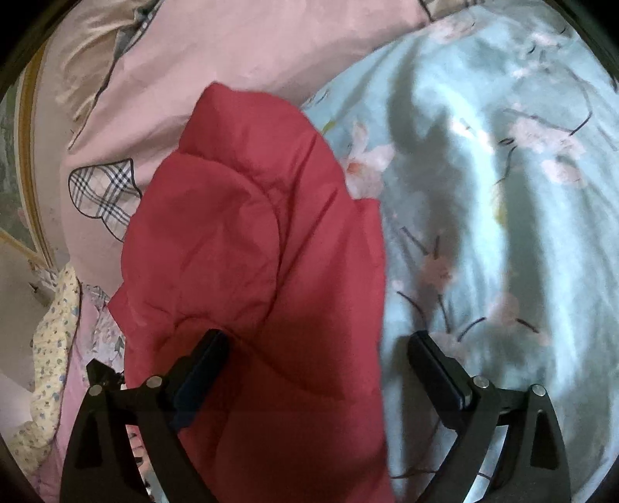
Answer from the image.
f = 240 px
Any sheet in view? Answer: yes
Give a pixel on the jacket, and its distance along the optical axis in centimetres. Answer: x=251, y=251, 11.6 cm
What's the depth to the surface at x=298, y=225? Answer: about 11.4 cm
